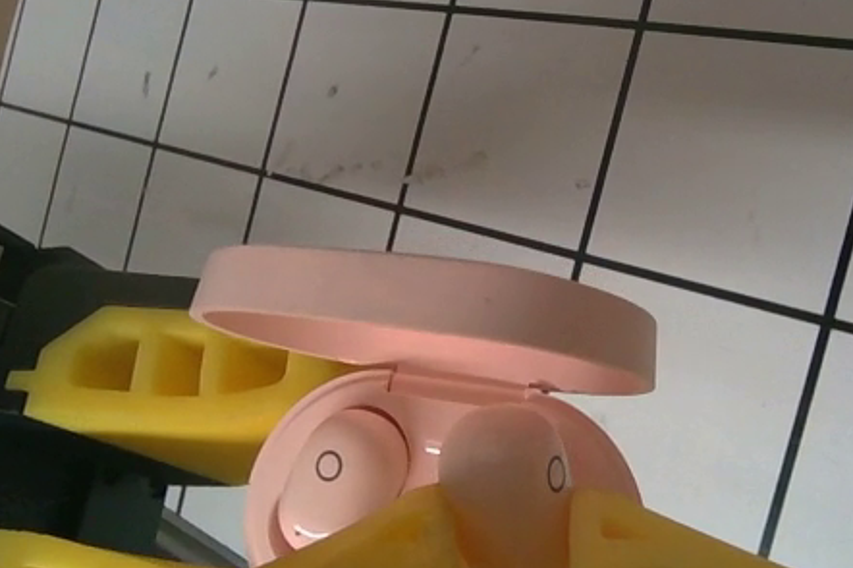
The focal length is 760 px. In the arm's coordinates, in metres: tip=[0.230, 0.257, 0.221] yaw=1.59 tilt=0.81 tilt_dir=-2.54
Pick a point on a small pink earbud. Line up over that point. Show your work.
Small pink earbud: pixel (502, 487)
Spot straight below the gripper: (514, 535)
Error right in the image ≈ 0.004 m
Error up in the image ≈ 0.007 m
Image right, in the arm's axes = (cos(yaw), sin(yaw)) = (cos(1.59), sin(1.59)) = (-0.019, 1.000)
Image up, in the arm's axes = (-sin(yaw), cos(yaw)) = (-1.000, -0.019)
Move = error right × image right + error up × image up = 0.004 × (-0.019, 1.000) + 0.007 × (-1.000, -0.019) = (-0.007, 0.004) m
New position = tip + move = (0.230, 0.257) + (-0.007, 0.004) = (0.223, 0.261) m
Distance to move = √((-0.007)² + 0.004²) = 0.008 m
Lined up before moving (within 0.02 m)? 0.008 < 0.02, so yes
